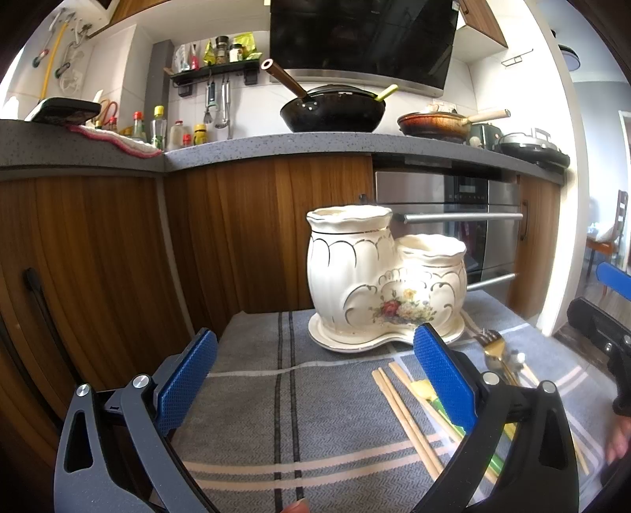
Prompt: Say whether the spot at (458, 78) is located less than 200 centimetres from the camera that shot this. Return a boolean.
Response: true

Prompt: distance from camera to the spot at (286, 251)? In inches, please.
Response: The spot at (286, 251) sits about 20.6 inches away.

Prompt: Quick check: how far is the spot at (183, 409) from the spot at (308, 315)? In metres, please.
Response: About 0.268 metres apart.

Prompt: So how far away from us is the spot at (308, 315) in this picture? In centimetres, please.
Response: About 33.1 centimetres.

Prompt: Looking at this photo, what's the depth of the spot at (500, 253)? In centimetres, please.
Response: I'd say 64.5 centimetres.

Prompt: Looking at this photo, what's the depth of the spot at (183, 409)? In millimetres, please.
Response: 66 millimetres or so.

